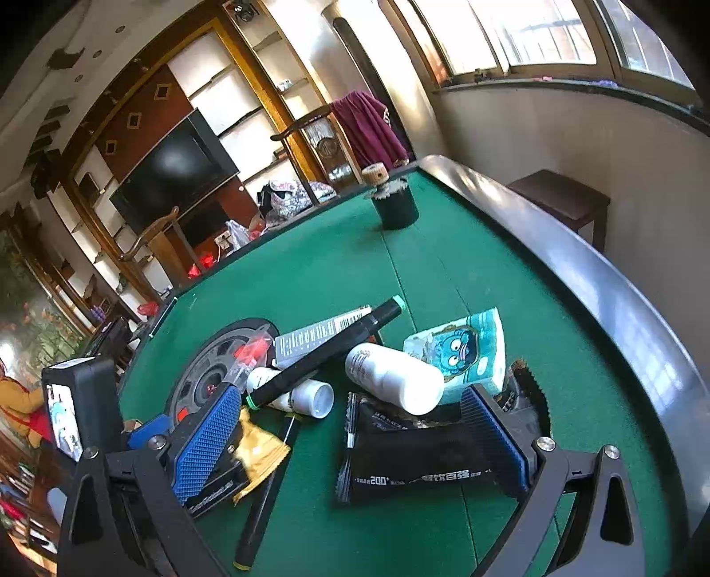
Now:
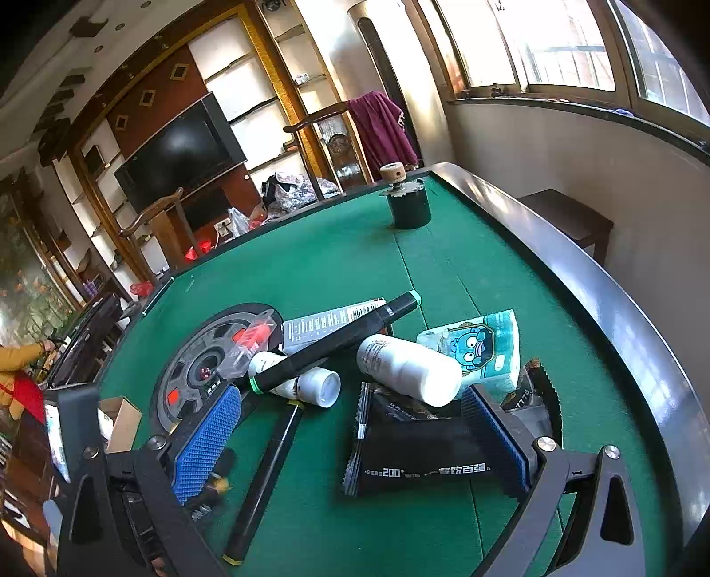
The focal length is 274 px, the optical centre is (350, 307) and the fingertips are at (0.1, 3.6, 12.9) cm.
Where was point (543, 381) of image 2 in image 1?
[530, 382]
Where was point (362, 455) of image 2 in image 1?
[352, 463]
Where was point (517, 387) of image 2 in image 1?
[503, 389]
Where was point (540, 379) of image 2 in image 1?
[527, 380]
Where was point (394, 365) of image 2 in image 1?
[375, 376]
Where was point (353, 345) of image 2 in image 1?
[342, 356]
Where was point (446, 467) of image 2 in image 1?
[429, 475]
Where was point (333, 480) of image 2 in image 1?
[329, 488]
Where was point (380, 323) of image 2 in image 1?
[365, 332]
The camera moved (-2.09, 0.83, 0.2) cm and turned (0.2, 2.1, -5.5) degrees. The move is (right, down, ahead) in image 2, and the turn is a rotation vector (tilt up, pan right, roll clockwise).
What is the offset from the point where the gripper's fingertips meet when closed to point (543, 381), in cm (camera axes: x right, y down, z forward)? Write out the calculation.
In image 1: (530, 382)
Lens distortion: too large to triangulate
Depth by eye ~ 12.5 cm
Right of the camera ~ 11.2 cm
Down from the camera ~ 4.3 cm
Offset = (right, down, depth) - fingertips = (11.2, 4.3, 12.5) - (0.1, 3.6, 12.9) = (11.1, 0.7, -0.4) cm
Is that point where the fingertips would close? no
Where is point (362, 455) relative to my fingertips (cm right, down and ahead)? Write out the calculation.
In image 1: (352, 463)
Lens distortion: too large to triangulate
Depth by eye ~ 14.5 cm
Right of the camera ~ 0.7 cm
Down from the camera ~ 8.7 cm
Offset = (right, down, depth) - fingertips = (0.7, 8.7, 14.5) - (0.1, 3.6, 12.9) = (0.6, 5.1, 1.6) cm
Is that point where the fingertips would close? no
